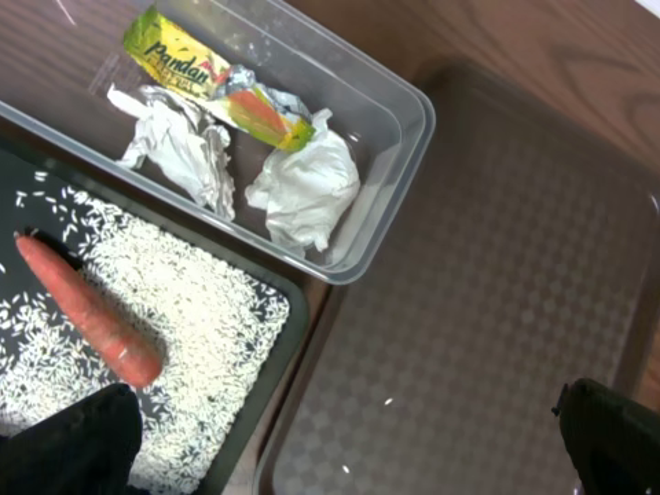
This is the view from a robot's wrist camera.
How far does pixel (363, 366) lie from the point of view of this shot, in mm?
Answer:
That's 356 millimeters.
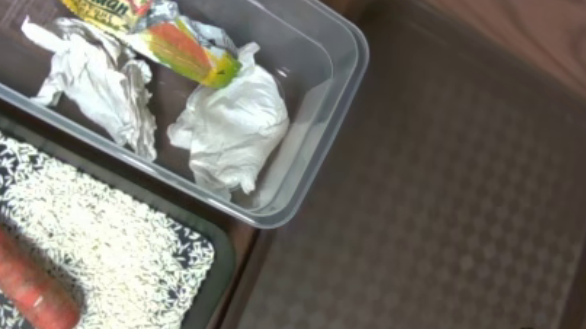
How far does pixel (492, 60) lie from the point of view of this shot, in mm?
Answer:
That's 428 millimeters.
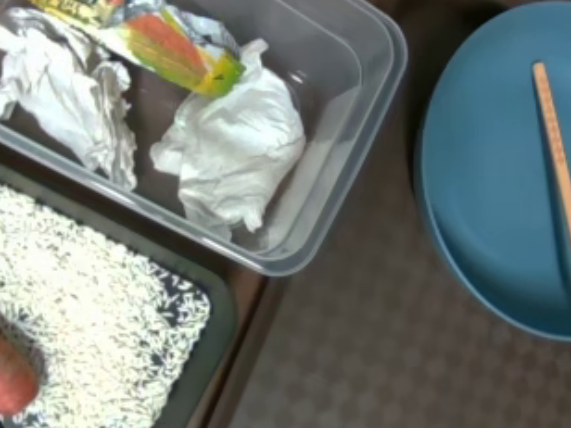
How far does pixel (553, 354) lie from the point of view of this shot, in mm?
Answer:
That's 398 millimeters.
